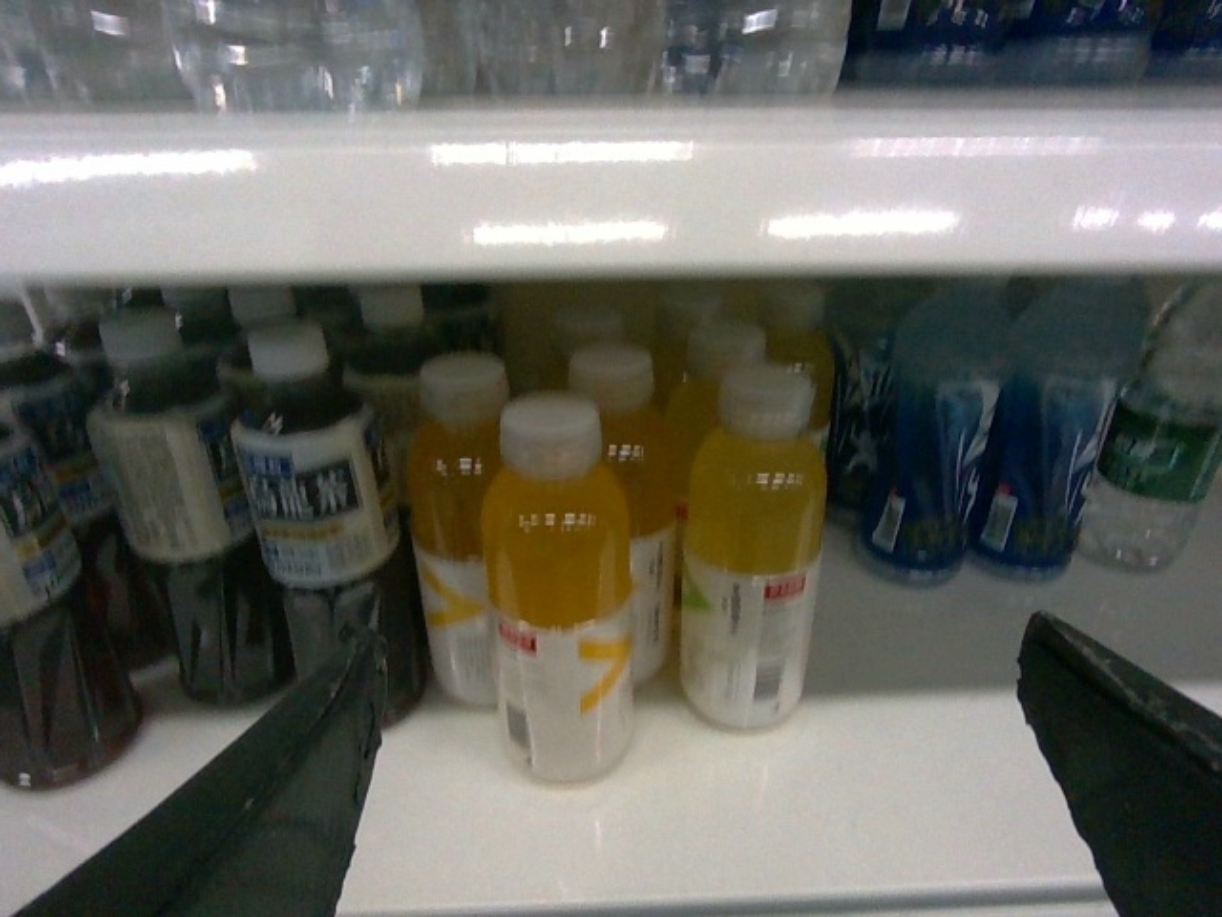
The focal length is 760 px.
* **the yellow drink bottles near x=556, y=574 width (real) (mm):** 60
* **the yellow drink bottles near x=556, y=574 camera distance (mm):** 305
